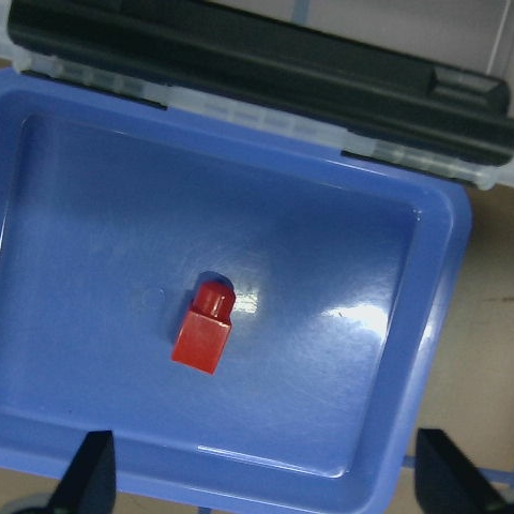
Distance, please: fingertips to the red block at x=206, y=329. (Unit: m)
0.176 meters.
